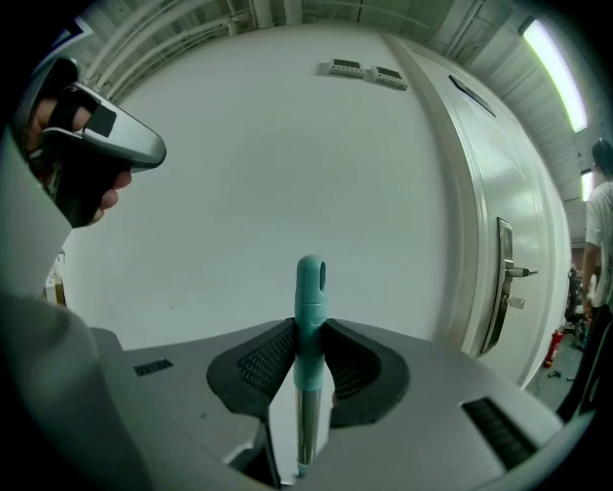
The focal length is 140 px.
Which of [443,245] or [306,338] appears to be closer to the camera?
[306,338]

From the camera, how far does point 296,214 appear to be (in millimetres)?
195

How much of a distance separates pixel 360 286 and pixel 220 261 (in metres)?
0.20

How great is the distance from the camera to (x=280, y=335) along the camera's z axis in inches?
3.16

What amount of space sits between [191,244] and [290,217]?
170mm

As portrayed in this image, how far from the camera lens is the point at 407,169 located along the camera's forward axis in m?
0.20

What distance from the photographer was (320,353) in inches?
3.82

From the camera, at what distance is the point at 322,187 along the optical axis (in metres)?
0.20

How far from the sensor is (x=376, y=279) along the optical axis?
0.618 ft

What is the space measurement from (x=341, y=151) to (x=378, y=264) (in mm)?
181

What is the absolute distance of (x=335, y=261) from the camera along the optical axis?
0.19m

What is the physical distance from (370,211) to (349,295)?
0.12m

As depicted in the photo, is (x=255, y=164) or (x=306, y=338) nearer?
(x=306, y=338)

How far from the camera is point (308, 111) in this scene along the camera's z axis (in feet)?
0.67

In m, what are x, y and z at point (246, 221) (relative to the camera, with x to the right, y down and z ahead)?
(-0.091, -0.036, 0.195)

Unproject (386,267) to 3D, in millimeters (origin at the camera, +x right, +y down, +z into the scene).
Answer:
(108, 29, 189)

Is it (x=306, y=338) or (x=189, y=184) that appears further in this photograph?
(x=189, y=184)
